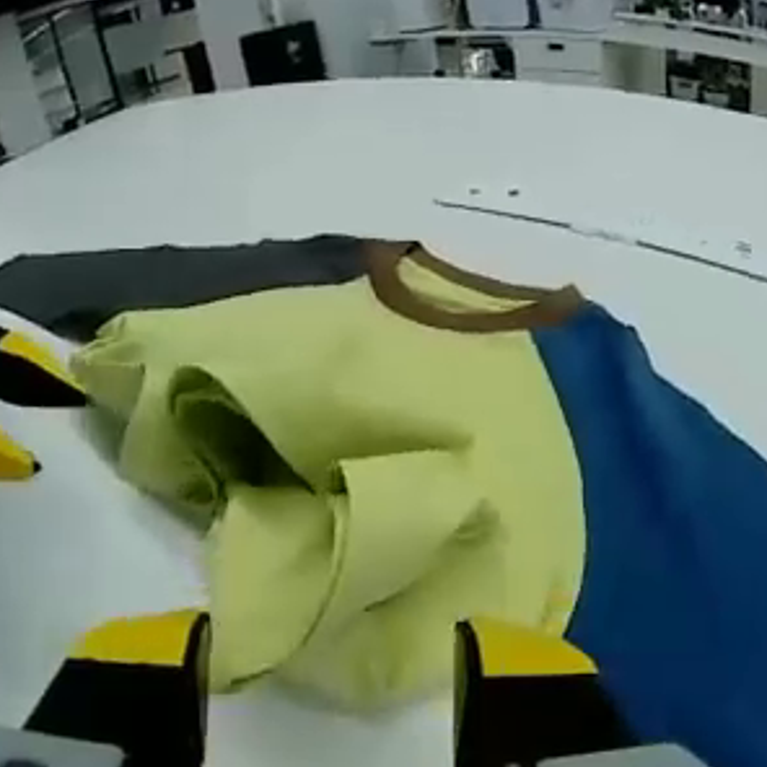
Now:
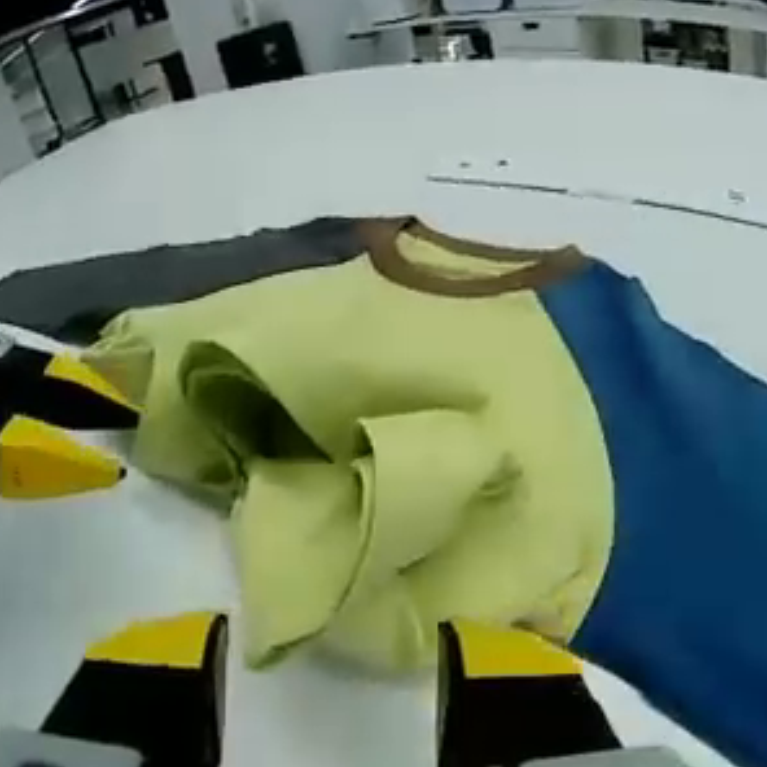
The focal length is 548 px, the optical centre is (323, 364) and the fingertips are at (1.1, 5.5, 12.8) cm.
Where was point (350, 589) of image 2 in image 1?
[317, 623]
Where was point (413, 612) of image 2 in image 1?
[376, 652]
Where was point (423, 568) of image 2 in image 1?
[393, 605]
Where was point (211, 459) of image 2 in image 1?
[193, 477]
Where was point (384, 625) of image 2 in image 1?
[349, 661]
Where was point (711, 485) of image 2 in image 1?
[684, 547]
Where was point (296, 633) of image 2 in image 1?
[260, 666]
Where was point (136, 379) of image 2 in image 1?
[126, 386]
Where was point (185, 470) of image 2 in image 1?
[168, 485]
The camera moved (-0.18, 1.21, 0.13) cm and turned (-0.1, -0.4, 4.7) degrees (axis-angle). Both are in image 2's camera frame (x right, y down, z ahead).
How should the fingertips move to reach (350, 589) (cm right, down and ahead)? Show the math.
Same point in image 1: (317, 623)
Lens distortion: too large to triangulate
Estimated depth ≈ 14.4 cm
Right of the camera ≈ 0.7 cm
Down from the camera ≈ 6.3 cm
From the fingertips = (right, down, depth) - fingertips = (0.7, 6.3, 14.4) - (1.1, 5.5, 12.8) = (-0.4, 0.8, 1.6) cm
Between the fingers? no
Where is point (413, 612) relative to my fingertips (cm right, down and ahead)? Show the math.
Same point in image 1: (376, 652)
Lens distortion: too large to triangulate
Estimated depth ≈ 14.7 cm
Right of the camera ≈ 2.6 cm
Down from the camera ≈ 7.2 cm
From the fingertips = (right, down, depth) - fingertips = (2.6, 7.2, 14.7) - (1.1, 5.5, 12.8) = (1.5, 1.7, 1.9) cm
Between the fingers? no
